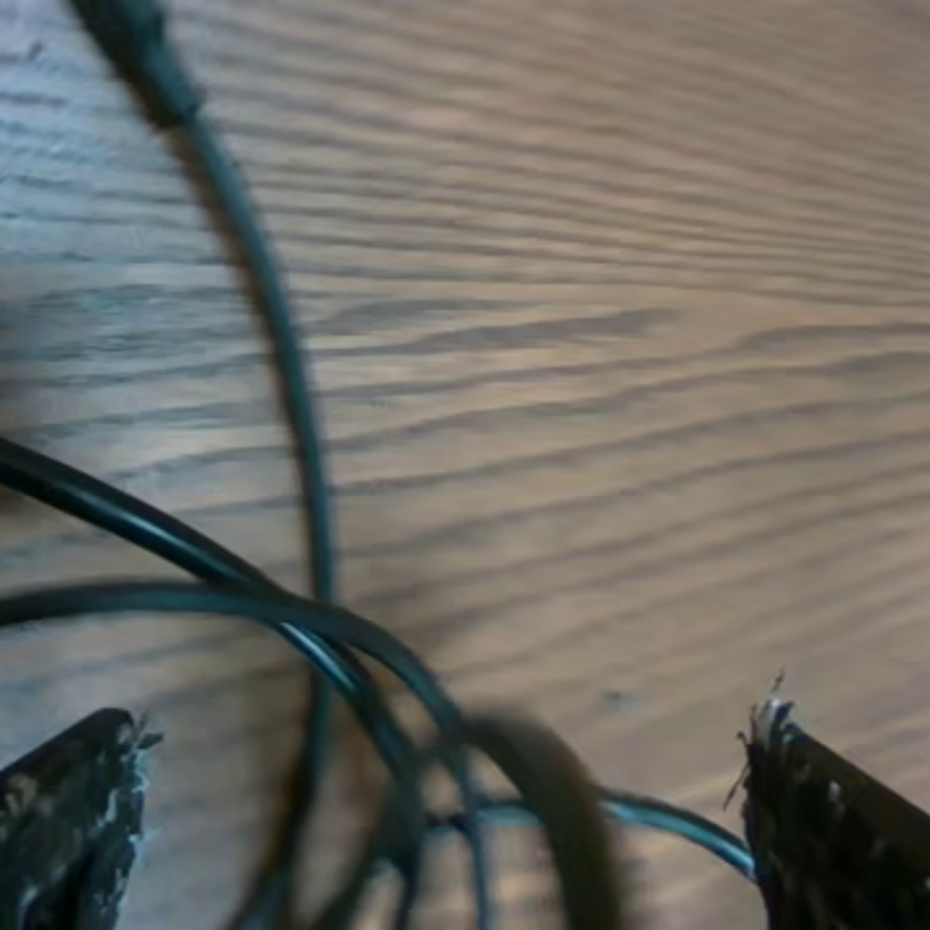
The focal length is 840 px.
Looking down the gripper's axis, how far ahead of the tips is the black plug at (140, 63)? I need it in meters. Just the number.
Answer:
0.067
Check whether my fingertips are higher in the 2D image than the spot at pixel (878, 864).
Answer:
yes
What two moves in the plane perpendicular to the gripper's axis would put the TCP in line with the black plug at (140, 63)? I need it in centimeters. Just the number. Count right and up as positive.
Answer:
(-4.6, 7.1)
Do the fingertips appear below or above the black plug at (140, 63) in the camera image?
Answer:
below
